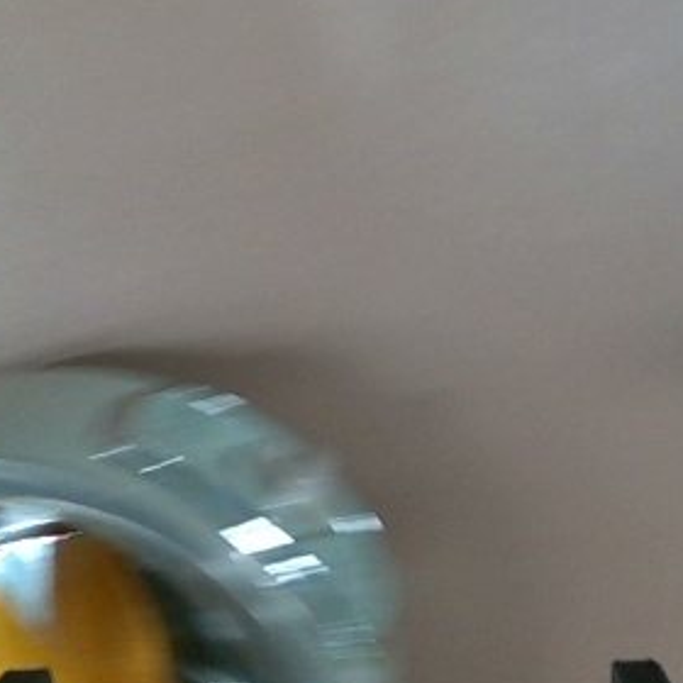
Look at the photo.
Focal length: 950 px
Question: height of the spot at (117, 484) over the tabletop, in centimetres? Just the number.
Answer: 12.4

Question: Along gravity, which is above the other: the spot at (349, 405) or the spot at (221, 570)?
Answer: spot at (221, 570)

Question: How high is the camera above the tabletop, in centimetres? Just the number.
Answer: 39.5

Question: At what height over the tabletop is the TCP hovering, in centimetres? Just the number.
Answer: 24.3

